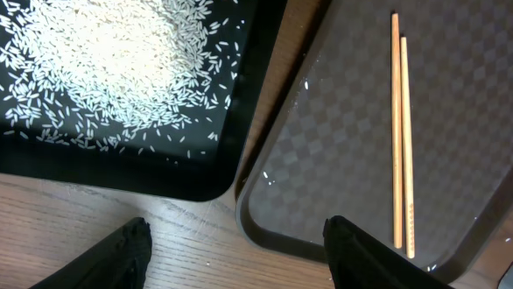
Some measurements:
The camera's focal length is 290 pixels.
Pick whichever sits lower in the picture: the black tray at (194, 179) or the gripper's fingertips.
In the picture, the gripper's fingertips appear lower than the black tray at (194, 179).

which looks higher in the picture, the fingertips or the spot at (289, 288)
In the picture, the fingertips appear higher than the spot at (289, 288).

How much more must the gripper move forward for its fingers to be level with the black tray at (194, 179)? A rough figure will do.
It's 12 centimeters.

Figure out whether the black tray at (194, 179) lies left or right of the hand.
The black tray at (194, 179)? left.

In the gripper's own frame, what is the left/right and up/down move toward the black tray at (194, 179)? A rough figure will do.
Move 3 centimeters left and 7 centimeters down.

